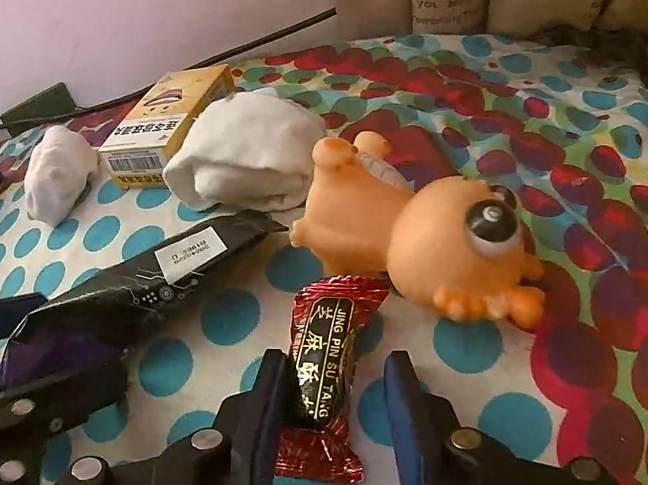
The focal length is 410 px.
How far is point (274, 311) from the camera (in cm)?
14.8
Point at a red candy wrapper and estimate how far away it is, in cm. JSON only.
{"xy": [332, 310], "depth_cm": 12.3}
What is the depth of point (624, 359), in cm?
11.4
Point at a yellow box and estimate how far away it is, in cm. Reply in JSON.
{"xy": [153, 129], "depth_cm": 18.9}
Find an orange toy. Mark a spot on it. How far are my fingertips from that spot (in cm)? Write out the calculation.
Where the fingertips would meet: pixel (340, 371), depth: about 12.9 cm
Orange toy: pixel (445, 242), depth: about 10.6 cm
Ahead = object depth - fingertip depth = 10.6 - 12.9 = -2.3 cm
Right of the fingertips: about 2.8 cm
Down from the fingertips: about -4.1 cm
Straight-line distance = sqrt(ahead^2 + right^2 + down^2) = sqrt((-2.3)^2 + 2.8^2 + (-4.1)^2) = 5.5 cm
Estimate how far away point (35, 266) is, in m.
0.183
